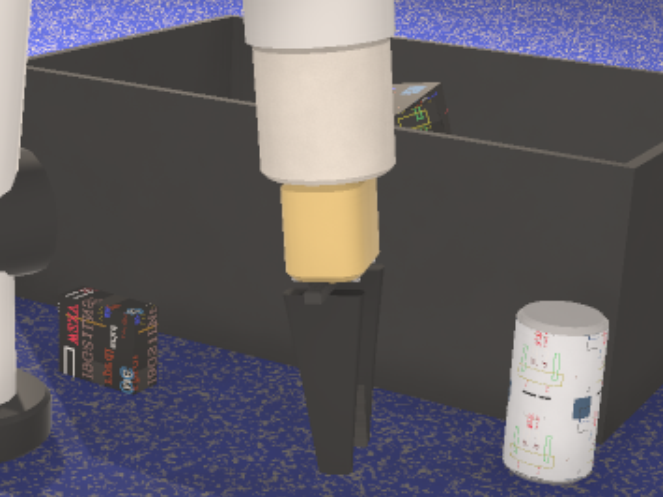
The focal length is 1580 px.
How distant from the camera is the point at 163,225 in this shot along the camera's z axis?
138.2cm

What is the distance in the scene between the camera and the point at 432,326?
1.276 m

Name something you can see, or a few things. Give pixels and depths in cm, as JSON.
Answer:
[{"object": "box", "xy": [107, 339], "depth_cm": 127.0}]

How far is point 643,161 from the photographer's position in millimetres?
1186

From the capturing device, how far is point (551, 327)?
111.9 centimetres

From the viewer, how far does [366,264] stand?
781mm

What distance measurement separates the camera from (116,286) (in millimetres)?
1424

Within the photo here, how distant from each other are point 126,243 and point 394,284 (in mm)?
268

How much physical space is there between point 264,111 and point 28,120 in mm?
711

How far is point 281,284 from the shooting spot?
1337 millimetres

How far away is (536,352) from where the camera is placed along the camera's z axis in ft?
3.694

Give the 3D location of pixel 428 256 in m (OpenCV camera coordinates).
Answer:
(0.077, 0.007, 1.262)

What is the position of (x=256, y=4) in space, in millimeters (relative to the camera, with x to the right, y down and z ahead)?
(-35, -114, 743)
